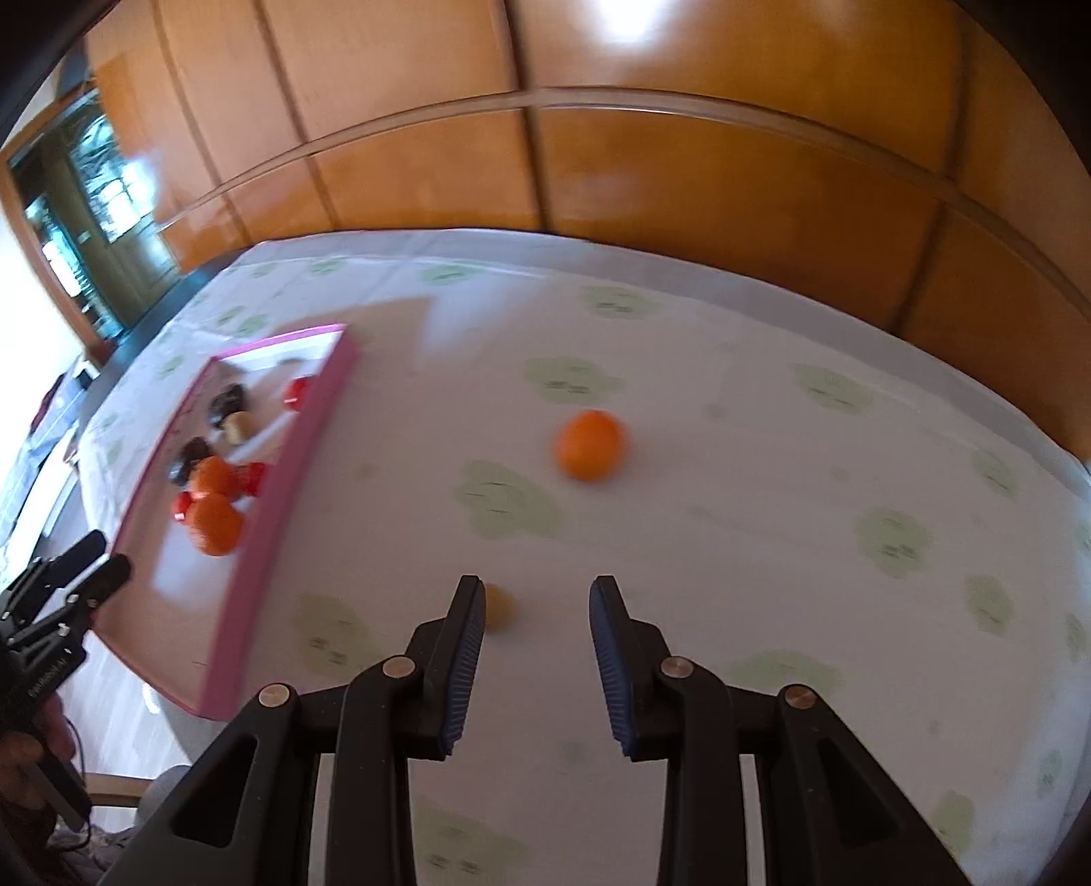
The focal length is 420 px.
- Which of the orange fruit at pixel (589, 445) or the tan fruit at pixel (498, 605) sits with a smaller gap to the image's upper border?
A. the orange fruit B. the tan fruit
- A
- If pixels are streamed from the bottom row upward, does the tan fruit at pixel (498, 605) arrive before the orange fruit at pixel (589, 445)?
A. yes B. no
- A
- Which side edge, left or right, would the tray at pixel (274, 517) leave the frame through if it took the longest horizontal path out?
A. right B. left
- A
